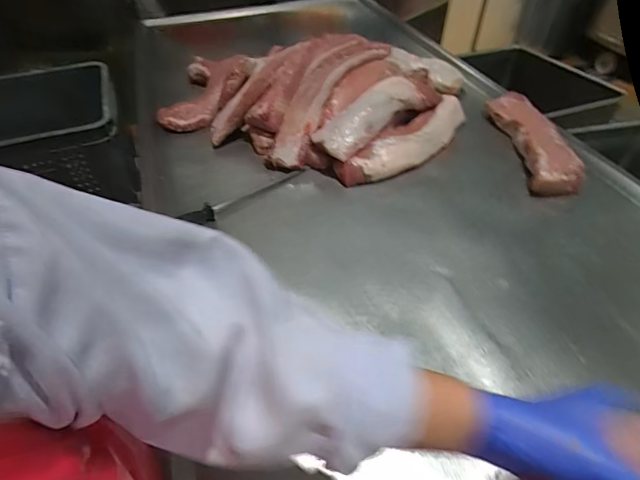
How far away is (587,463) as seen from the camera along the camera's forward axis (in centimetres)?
28.2

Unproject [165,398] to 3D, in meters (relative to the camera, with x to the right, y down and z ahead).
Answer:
(-0.104, 0.107, 0.266)

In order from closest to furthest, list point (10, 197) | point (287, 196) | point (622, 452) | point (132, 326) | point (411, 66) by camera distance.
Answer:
1. point (10, 197)
2. point (132, 326)
3. point (622, 452)
4. point (287, 196)
5. point (411, 66)

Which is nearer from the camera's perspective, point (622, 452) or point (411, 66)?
point (622, 452)

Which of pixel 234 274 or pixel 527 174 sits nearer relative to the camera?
pixel 234 274

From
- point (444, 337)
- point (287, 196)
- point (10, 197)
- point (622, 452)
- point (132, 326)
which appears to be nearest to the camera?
point (10, 197)

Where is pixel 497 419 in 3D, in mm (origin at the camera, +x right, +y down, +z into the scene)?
(136, 138, 303)

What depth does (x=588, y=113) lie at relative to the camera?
1.537 metres

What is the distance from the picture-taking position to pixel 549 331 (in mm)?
713

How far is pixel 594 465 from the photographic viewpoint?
0.280 meters

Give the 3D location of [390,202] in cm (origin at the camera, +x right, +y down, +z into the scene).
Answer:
(17.3, -9.3, 96.8)

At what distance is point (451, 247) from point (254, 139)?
1.979 ft

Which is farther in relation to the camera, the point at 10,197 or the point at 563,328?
the point at 563,328

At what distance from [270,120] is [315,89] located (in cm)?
15.3

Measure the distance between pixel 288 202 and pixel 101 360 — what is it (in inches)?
29.46

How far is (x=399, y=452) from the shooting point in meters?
0.569

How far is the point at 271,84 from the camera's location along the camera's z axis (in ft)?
3.569

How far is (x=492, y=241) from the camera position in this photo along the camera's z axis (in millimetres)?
860

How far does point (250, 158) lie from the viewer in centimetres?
107.9

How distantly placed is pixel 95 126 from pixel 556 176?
105.4 centimetres

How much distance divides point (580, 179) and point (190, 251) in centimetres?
95.3

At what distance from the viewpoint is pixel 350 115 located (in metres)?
1.008

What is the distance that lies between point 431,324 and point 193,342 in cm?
53.3
